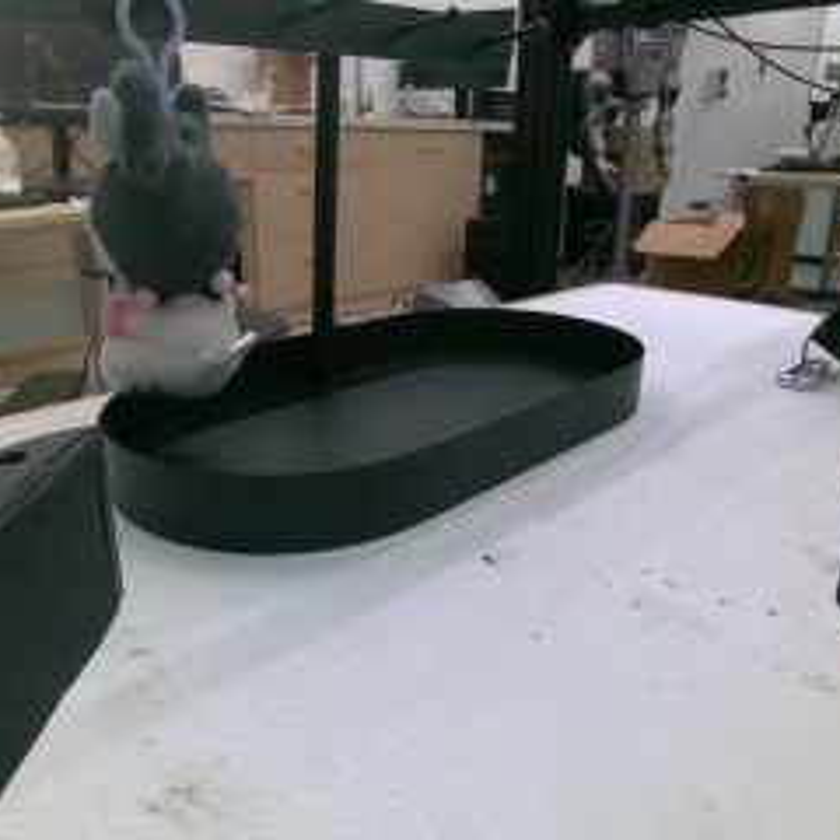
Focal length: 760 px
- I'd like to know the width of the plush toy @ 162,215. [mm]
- Approximately 57 mm.
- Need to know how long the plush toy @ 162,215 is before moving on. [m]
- Approximately 0.121 m.
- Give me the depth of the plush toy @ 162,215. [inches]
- Approximately 11.4 in.
